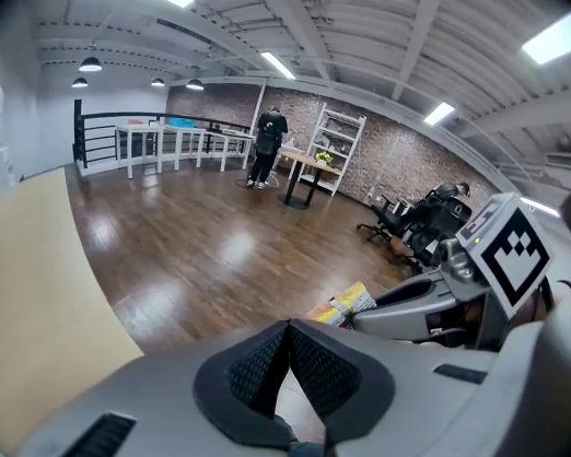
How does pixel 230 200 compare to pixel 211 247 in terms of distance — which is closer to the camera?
pixel 211 247

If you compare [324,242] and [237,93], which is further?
[237,93]

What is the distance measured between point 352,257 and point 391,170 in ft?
10.482

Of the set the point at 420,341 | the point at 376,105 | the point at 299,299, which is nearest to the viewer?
the point at 420,341

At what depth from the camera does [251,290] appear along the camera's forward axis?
1.057 metres

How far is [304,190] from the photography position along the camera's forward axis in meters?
3.508

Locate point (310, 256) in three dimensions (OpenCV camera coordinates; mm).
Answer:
(241, 272, 1579)

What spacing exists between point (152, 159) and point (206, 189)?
1.735 m

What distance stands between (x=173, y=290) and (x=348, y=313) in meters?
1.084

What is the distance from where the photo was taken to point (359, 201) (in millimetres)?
4146

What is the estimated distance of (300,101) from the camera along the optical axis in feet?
12.776

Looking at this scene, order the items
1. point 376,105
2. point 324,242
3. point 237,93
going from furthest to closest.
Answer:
point 237,93 > point 376,105 > point 324,242

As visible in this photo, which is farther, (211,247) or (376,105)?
(376,105)

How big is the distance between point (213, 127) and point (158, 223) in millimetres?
3498

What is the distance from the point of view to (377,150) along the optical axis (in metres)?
3.611

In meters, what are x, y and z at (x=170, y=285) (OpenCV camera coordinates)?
(-0.732, 0.355, 0.879)

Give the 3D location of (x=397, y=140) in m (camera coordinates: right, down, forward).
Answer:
(2.736, -2.209, 3.359)

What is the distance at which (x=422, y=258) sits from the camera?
1.558 m

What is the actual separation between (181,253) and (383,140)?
4644 millimetres

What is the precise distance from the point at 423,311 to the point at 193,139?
4.371 m

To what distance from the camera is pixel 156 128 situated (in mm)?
1876

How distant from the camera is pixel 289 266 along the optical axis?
137.6 cm

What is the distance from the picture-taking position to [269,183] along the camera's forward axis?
3.263 meters
